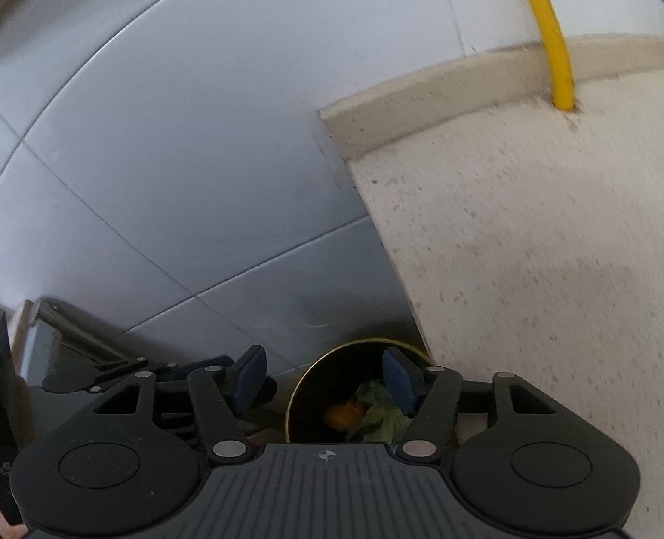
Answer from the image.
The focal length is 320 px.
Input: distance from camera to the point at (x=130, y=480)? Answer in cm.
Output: Approx. 4.0 cm
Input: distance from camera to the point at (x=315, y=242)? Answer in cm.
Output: Approx. 32.3 cm
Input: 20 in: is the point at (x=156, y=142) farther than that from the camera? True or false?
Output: False
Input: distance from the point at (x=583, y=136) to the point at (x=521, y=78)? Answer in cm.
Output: Approx. 7.0 cm
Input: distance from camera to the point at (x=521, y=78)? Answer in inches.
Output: Approx. 7.6 in
